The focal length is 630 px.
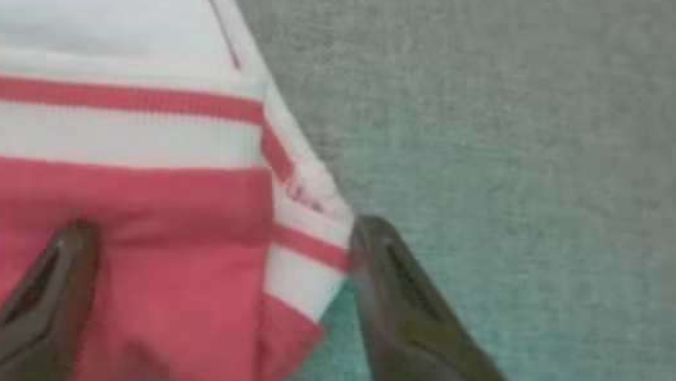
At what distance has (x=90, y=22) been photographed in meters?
0.10

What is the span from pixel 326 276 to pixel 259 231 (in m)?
0.01

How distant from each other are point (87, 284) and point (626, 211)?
106 mm

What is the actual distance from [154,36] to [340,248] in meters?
0.05

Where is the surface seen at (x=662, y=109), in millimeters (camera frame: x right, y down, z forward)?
(67, -17, 149)

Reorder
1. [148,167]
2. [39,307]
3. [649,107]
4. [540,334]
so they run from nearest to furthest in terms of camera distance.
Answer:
[39,307] → [148,167] → [540,334] → [649,107]

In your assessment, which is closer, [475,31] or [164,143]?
[164,143]

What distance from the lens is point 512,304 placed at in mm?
125

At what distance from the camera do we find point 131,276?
0.10 metres

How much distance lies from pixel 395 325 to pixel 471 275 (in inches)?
1.59

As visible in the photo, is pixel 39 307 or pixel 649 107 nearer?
pixel 39 307

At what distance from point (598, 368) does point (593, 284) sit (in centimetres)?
1.6

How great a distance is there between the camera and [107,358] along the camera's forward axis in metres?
0.10

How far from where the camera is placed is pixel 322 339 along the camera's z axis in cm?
11.1

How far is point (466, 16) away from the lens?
0.14 meters

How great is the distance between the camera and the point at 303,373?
0.356 ft

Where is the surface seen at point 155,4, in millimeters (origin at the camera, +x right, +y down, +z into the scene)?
(-32, -34, 110)

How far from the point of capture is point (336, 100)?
0.12 m

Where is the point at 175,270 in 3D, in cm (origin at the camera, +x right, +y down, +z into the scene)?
(-2.6, 1.3, 9.9)

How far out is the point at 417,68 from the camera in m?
0.13

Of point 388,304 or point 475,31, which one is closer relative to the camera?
point 388,304

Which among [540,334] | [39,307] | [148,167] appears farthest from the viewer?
[540,334]

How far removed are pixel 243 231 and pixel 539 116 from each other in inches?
2.72
